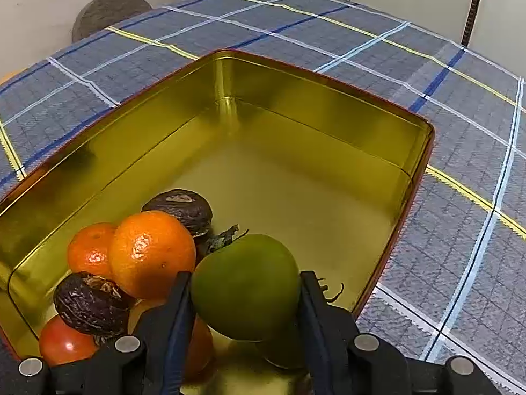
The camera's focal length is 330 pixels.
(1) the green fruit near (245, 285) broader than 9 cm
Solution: No.
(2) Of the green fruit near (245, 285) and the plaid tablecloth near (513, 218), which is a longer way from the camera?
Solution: plaid tablecloth
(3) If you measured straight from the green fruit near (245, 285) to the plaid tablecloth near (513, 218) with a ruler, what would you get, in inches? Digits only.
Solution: 8.8
